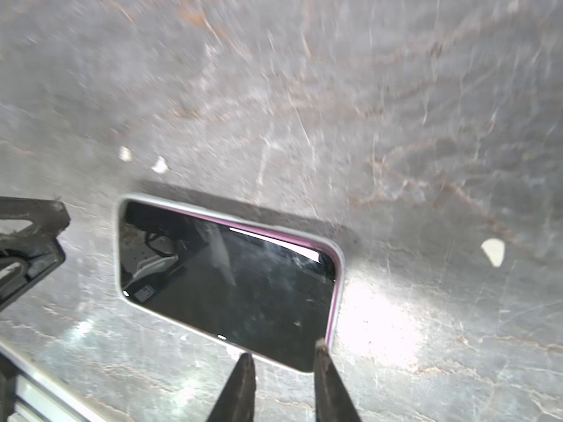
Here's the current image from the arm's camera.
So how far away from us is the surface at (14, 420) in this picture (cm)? roughly 26.8 centimetres
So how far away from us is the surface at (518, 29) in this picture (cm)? roughly 11.5 centimetres
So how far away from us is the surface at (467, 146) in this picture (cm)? roughly 12.6 centimetres
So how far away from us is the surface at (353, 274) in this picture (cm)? roughly 15.0 centimetres
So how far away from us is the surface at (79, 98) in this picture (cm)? roughly 19.6 centimetres
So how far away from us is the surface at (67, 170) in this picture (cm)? roughly 20.9 centimetres
